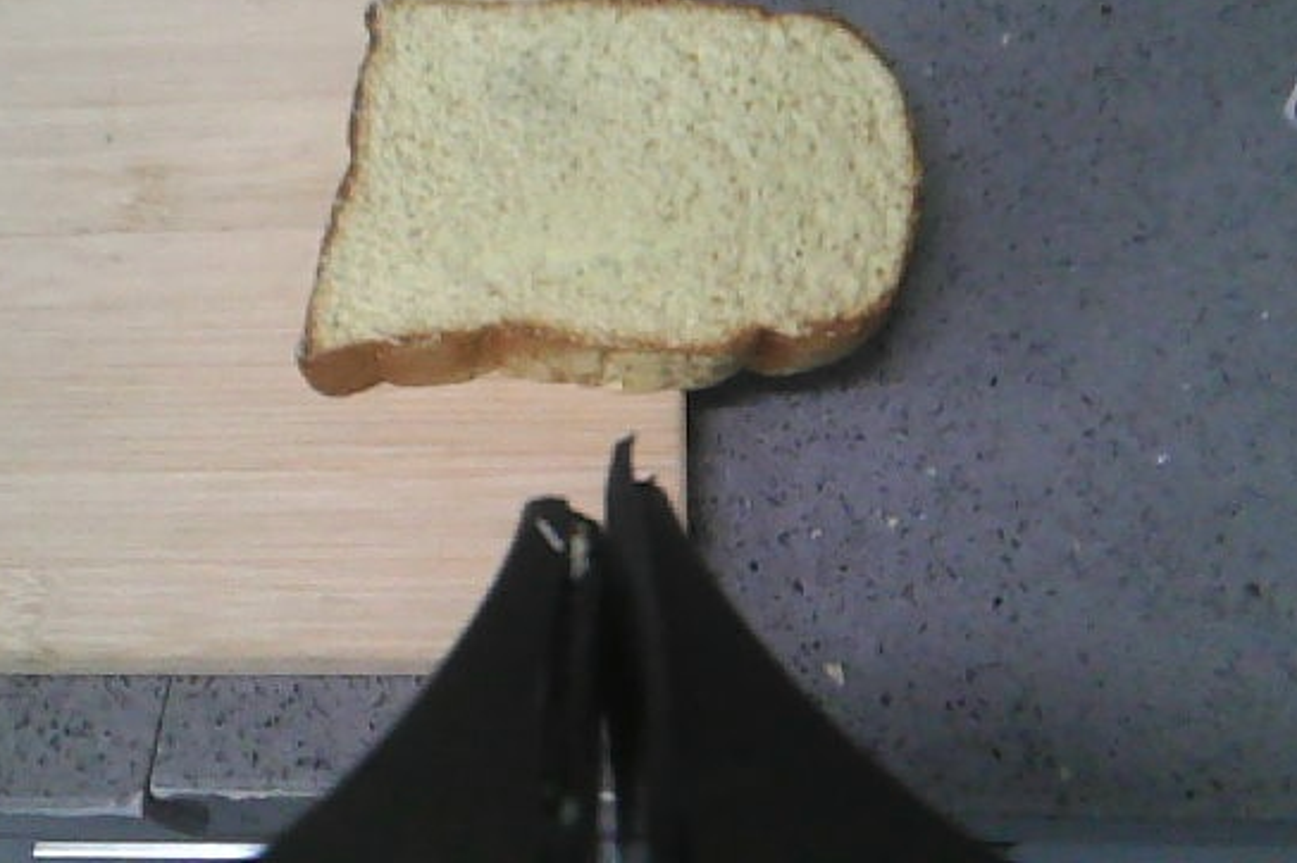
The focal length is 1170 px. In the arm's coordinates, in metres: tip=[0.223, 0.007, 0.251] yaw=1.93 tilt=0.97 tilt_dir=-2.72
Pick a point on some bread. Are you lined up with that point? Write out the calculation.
Bread: at (640, 194)
Where the gripper would land if lowered vertically: (672, 828)
Gap right in the image ≈ 0.001 m
Gap up in the image ≈ 0.132 m
Image right, in the arm's axes = (cos(yaw), sin(yaw)) = (cos(1.93), sin(1.93)) = (-0.352, 0.936)
Image up, in the arm's axes = (-sin(yaw), cos(yaw)) = (-0.936, -0.352)
Move = gap right × image right + gap up × image up = 0.001 × (-0.352, 0.936) + 0.132 × (-0.936, -0.352) = (-0.124, -0.046) m
Target = tip + move = (0.223, 0.007) + (-0.124, -0.046) = (0.099, -0.039) m
Distance to move = √((-0.124)² + (-0.046)²) = 0.132 m
Lined up (within 0.02 m)? 0.132 ≥ 0.02, so no
